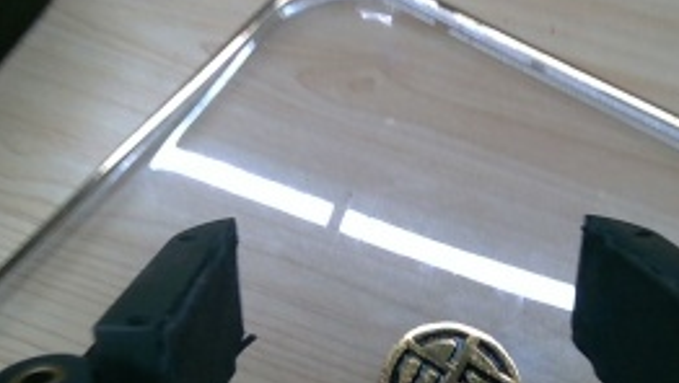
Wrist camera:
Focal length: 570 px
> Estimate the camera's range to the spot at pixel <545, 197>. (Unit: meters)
About 0.180m.
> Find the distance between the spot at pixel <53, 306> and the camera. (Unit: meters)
About 0.167m.
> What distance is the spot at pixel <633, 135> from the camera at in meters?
About 0.190m.
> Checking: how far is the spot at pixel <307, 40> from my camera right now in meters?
About 0.214m.
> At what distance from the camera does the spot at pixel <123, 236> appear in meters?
About 0.177m.
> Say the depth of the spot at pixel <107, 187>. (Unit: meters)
About 0.186m.
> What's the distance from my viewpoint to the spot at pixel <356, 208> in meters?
About 0.180m.
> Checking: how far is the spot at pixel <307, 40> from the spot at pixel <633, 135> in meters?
About 0.121m.
